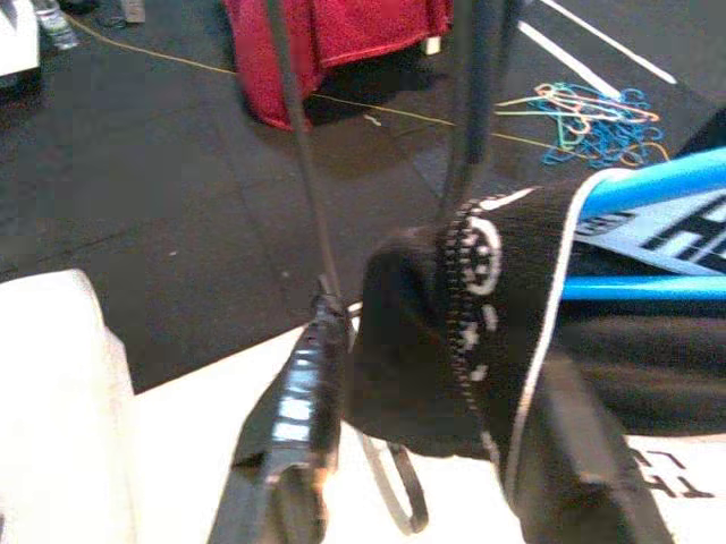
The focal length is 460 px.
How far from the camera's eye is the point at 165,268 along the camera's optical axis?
3.302 feet

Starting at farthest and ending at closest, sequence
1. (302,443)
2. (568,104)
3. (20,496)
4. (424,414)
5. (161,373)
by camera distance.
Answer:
1. (568,104)
2. (161,373)
3. (20,496)
4. (424,414)
5. (302,443)

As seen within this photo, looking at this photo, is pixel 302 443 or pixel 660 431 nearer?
pixel 302 443

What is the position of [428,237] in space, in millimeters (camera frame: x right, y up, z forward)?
(15, 8, 113)

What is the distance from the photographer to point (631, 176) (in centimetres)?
7.6

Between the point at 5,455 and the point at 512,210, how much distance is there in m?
0.580

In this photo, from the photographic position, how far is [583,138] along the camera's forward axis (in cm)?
118.8

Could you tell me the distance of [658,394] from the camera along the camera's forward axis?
93 millimetres

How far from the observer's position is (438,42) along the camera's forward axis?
1.419m

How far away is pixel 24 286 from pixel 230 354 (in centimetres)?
36.9

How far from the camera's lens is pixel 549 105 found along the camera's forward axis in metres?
1.269

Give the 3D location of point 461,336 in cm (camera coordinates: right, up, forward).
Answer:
(1.9, -1.3, 9.3)

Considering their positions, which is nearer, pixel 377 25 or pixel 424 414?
pixel 424 414

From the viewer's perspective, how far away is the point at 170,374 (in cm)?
86.9

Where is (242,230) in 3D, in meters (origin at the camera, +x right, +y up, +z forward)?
(-0.290, 0.091, 1.063)

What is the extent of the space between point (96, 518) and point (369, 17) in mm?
1095

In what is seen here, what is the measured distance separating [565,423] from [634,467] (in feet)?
0.037

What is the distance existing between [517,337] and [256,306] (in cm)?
90.6

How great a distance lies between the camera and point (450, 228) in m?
0.102

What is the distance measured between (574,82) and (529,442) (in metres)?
1.497

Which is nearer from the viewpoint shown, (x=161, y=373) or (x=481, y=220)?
(x=481, y=220)

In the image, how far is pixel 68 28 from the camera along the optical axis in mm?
1524

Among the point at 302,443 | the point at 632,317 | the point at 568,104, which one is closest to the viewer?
the point at 302,443
